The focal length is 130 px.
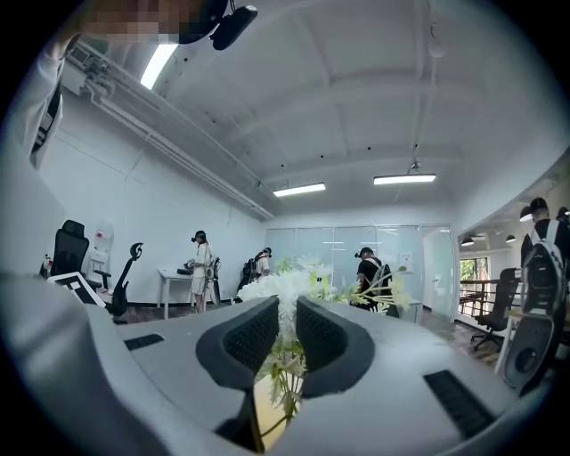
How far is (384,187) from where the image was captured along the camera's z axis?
11.449 feet

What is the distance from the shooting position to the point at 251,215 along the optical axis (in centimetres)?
455.1

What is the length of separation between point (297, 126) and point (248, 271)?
392.6 cm

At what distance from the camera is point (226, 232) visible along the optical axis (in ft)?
11.860

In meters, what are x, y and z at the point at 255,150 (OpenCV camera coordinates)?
(-0.865, -2.129, 3.262)

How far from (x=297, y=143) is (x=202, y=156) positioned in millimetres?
2359

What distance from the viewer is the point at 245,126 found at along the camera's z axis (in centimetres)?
260.8

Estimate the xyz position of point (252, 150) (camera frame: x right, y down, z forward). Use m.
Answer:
(-0.941, -2.139, 3.269)

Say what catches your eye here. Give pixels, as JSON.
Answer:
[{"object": "leafy stems", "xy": [283, 361]}]

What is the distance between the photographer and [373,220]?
3446 millimetres

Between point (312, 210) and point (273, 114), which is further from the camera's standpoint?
point (312, 210)

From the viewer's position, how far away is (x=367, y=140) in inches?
99.82

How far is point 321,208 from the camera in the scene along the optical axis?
427.7 centimetres

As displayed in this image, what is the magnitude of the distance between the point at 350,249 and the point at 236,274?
3.359m

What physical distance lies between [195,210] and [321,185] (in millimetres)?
2993

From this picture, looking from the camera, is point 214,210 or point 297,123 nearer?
point 297,123

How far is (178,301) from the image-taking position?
2325 millimetres

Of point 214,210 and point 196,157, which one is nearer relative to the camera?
point 196,157
